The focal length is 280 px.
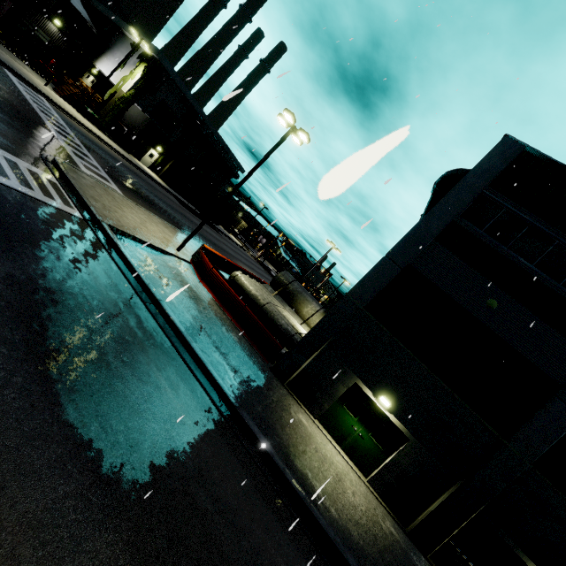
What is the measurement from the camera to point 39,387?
4574 millimetres

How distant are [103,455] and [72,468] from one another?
0.50 meters

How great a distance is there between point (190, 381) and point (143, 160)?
127 ft

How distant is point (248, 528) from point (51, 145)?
19.1 m

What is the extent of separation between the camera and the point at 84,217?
10.9 meters

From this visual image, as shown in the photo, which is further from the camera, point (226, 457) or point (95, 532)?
point (226, 457)

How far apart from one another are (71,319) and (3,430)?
292cm

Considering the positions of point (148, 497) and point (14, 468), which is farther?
point (148, 497)

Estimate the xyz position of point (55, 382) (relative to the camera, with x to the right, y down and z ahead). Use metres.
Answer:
(-3.90, 1.71, 4.85)

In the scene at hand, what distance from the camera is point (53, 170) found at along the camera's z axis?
12.2 m

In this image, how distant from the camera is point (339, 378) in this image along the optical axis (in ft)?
41.7

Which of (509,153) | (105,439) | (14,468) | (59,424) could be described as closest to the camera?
(14,468)

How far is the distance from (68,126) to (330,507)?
95.5 ft

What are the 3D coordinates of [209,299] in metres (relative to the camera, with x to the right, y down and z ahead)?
(-3.83, 0.85, 14.68)

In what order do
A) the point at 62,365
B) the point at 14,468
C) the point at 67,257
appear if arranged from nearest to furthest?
the point at 14,468 < the point at 62,365 < the point at 67,257

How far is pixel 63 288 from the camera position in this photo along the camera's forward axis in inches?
271

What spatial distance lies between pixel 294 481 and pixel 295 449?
2619 millimetres

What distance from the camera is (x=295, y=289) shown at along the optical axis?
72.2ft

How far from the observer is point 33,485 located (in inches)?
140

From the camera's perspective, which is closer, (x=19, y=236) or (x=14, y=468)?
(x=14, y=468)

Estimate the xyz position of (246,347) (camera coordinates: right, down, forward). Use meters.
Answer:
(-1.73, 3.02, 13.35)

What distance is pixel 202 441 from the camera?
21.1 ft

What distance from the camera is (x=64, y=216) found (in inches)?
386
